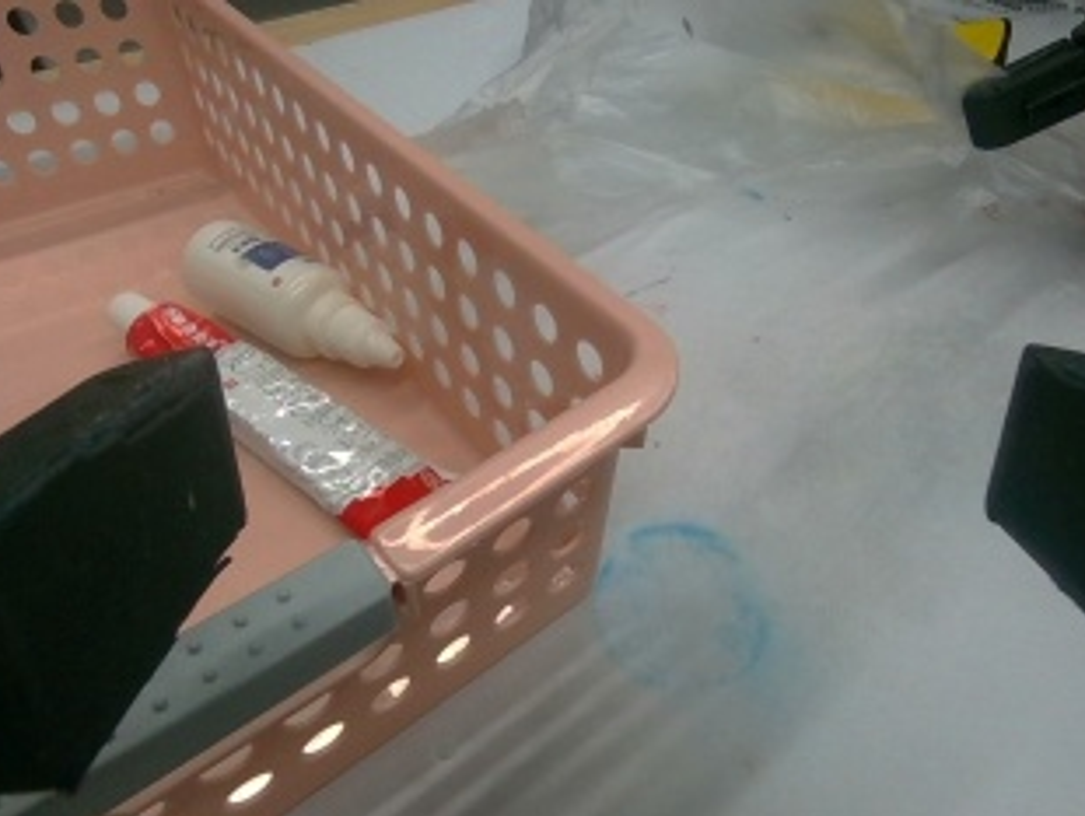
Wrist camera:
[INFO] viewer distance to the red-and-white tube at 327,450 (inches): 8
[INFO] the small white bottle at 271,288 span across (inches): 1
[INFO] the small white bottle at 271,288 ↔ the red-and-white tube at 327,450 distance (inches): 2
